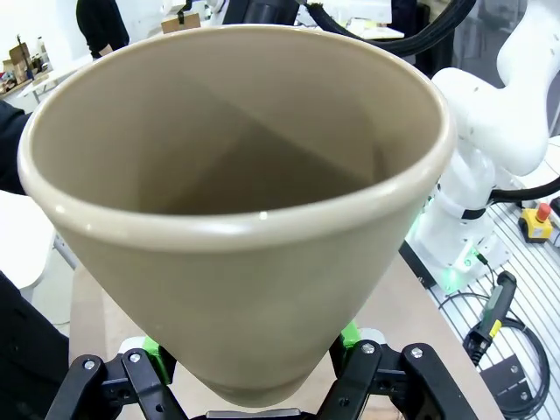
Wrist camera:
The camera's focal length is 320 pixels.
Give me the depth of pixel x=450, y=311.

Depth: 56.8 cm.

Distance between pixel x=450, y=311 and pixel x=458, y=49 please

362.7 cm

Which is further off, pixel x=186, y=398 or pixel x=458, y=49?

Looks like pixel x=458, y=49.

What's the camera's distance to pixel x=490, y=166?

That's 47.9 cm.

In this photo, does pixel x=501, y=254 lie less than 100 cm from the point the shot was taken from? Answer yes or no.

yes

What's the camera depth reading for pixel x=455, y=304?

Somewhere near 57.5 cm.

